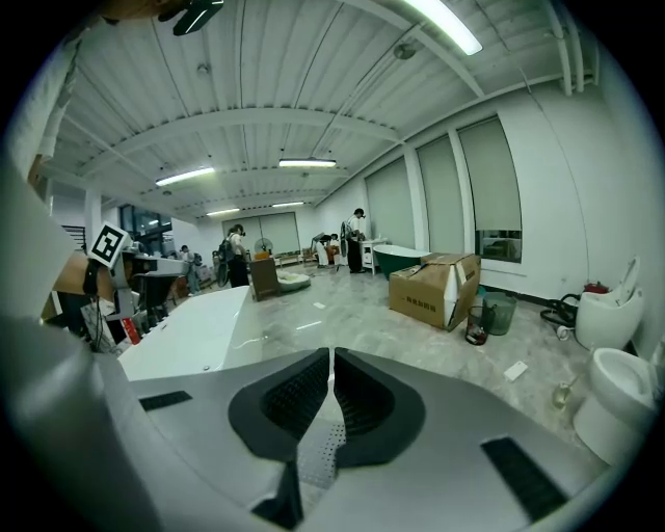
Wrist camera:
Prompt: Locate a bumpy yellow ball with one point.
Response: I can't answer that: there isn't a bumpy yellow ball in the photo.

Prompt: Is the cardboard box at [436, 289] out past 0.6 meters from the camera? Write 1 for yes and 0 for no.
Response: 1

